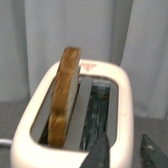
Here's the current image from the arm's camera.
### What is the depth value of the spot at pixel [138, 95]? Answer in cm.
around 52.2 centimetres

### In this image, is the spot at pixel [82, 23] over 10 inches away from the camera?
yes

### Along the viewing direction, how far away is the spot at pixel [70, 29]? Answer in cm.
around 46.3 centimetres

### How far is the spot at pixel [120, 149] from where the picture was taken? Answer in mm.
around 238 millimetres

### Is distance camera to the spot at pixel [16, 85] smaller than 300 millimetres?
no

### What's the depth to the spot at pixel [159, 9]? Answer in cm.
around 42.1 centimetres

